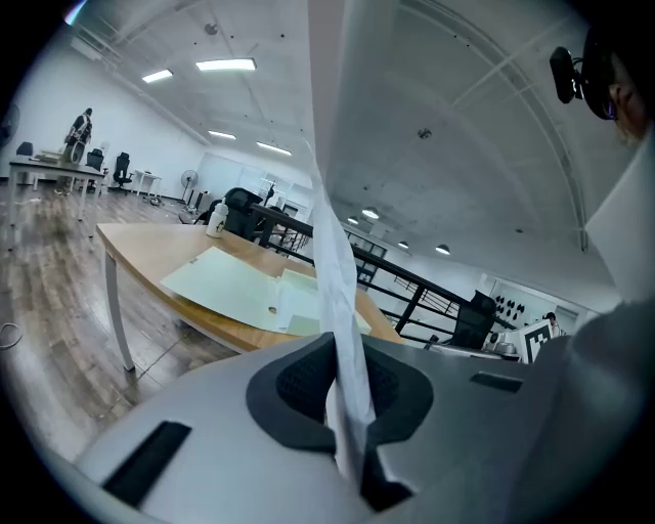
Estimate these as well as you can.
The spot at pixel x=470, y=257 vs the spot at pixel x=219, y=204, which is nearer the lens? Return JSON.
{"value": "spot at pixel x=219, y=204"}
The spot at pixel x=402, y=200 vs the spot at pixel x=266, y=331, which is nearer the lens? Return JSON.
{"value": "spot at pixel x=266, y=331"}
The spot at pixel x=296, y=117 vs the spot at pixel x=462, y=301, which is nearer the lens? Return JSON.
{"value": "spot at pixel x=462, y=301"}
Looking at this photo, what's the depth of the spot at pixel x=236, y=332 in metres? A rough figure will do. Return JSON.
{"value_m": 0.3}
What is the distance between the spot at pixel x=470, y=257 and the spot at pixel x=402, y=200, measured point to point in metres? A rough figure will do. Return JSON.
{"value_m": 3.7}
